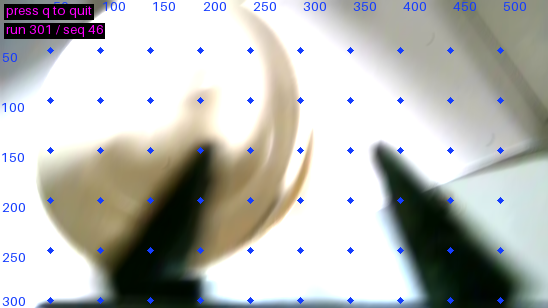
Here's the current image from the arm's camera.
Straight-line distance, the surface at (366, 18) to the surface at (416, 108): 76 millimeters.
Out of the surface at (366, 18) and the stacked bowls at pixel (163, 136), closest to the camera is the stacked bowls at pixel (163, 136).
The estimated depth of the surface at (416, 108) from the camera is 188 millimeters.
